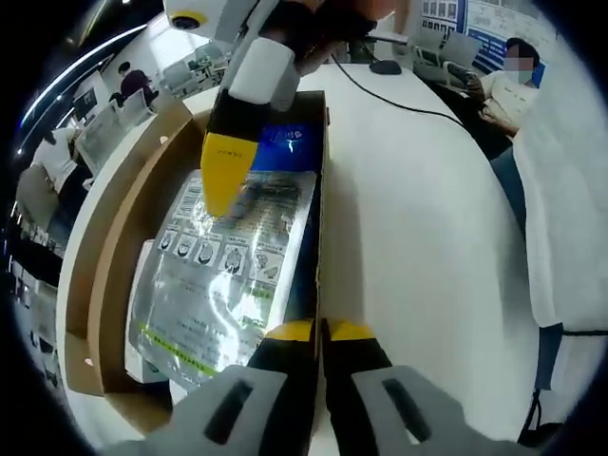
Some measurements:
**Question:** Which is the more distant of the surface at (291, 58) and the surface at (169, 214)?
**Answer:** surface at (169, 214)

**Question:** I'd like to know the distance between the surface at (274, 277) and the surface at (169, 214). I need it in metres. Digits only.
**Answer:** 0.10

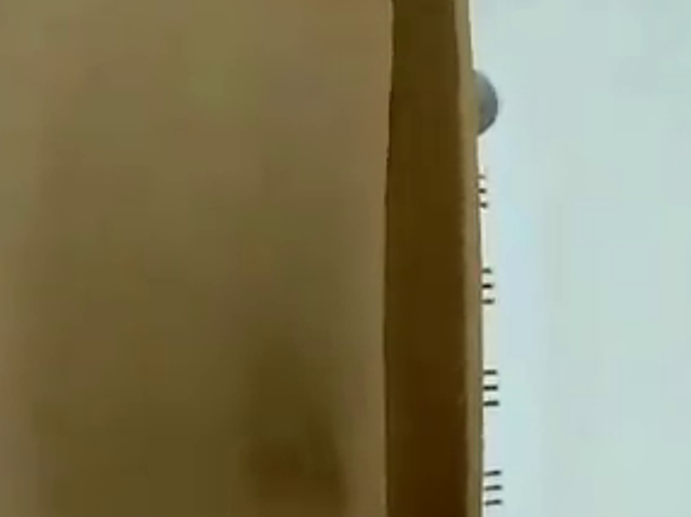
**Question:** Which is the more distant of the surface at (93, 489) and the surface at (634, 230)?
**Answer:** surface at (634, 230)

**Question:** I'd like to know the distance between the surface at (54, 150) and the surface at (634, 230). I need it in metres. Digits only.
**Answer:** 0.24

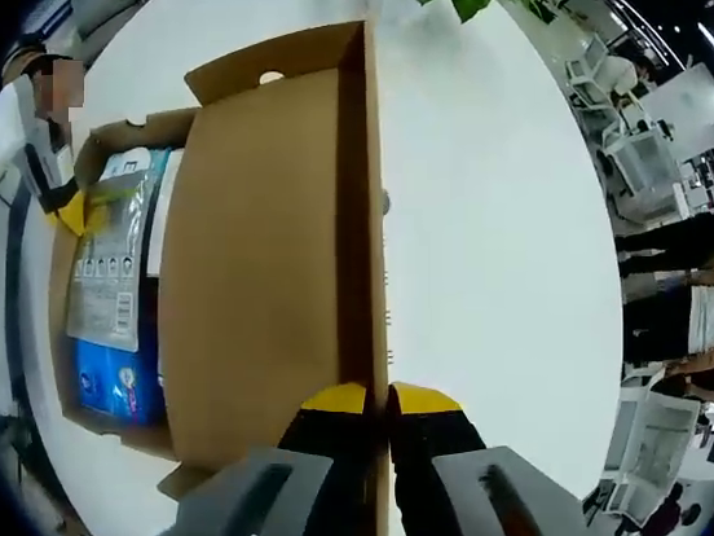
**Question:** Which is the more distant of the surface at (502, 78) and the surface at (459, 260)?
**Answer:** surface at (502, 78)

**Question:** I'd like to know the distance between the surface at (340, 95) and the surface at (223, 152). I need it in metres. Digits only.
**Answer:** 0.09

